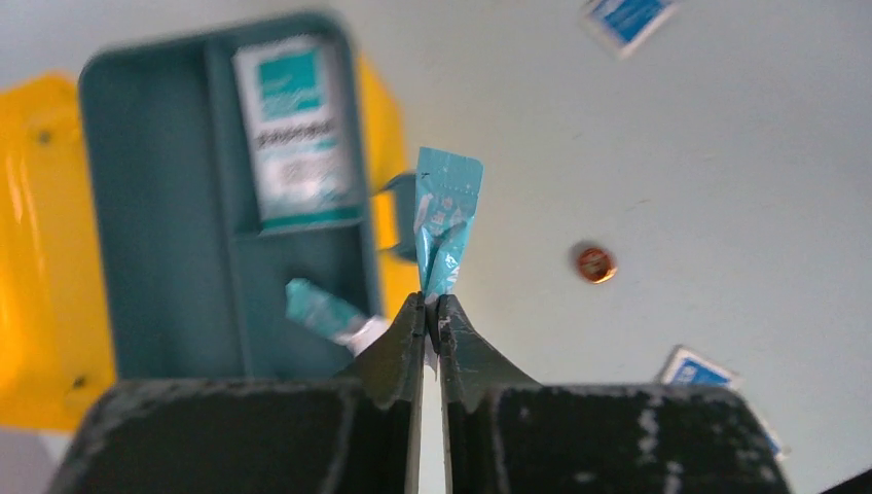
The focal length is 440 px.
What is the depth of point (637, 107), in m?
0.318
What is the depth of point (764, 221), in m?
0.310
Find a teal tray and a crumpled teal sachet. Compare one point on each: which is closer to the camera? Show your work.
Teal tray: pixel (154, 278), depth ≈ 25.8 cm
Crumpled teal sachet: pixel (445, 221), depth ≈ 13.0 cm
Comparison: 13.0 < 25.8
Closer: crumpled teal sachet
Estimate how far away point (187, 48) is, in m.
0.232
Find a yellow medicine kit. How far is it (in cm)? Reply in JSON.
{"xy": [41, 257], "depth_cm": 30.6}
